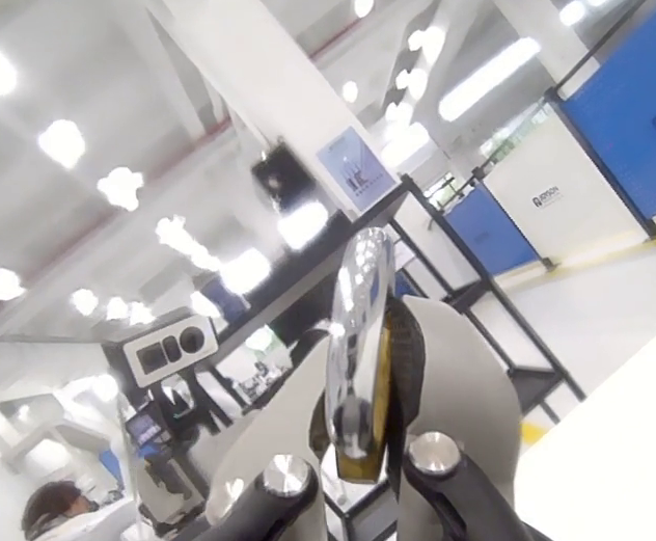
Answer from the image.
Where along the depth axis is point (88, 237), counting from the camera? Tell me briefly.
Point (88, 237) is at a depth of 5.36 meters.
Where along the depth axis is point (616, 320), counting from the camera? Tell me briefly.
Point (616, 320) is at a depth of 2.46 meters.
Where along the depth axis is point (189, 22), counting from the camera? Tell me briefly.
Point (189, 22) is at a depth of 3.53 meters.
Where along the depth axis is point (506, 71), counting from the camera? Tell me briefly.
Point (506, 71) is at a depth of 5.84 meters.
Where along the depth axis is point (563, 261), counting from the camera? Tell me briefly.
Point (563, 261) is at a depth of 4.15 meters.
